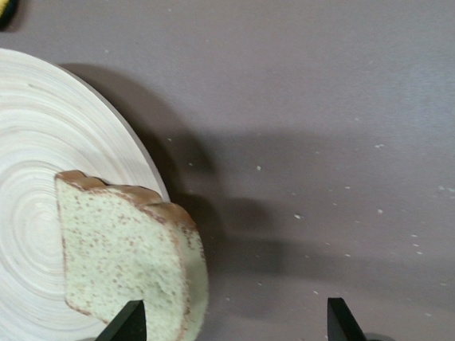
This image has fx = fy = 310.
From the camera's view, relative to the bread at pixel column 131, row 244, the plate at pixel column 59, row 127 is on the left.
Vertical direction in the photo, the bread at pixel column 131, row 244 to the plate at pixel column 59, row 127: up.
